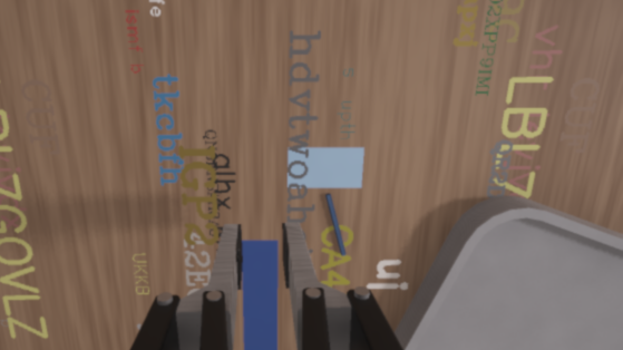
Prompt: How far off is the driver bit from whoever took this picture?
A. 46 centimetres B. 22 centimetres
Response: B

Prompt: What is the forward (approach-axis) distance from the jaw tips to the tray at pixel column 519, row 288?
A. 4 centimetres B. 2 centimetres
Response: A

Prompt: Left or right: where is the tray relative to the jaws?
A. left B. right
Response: B

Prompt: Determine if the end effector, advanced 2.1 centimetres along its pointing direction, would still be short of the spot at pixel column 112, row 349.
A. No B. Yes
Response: B

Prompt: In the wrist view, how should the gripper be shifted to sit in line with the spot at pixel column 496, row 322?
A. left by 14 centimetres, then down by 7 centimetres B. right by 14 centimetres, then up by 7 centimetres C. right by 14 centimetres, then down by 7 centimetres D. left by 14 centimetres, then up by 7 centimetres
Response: C

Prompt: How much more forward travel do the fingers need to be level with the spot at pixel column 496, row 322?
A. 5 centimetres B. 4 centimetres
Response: B

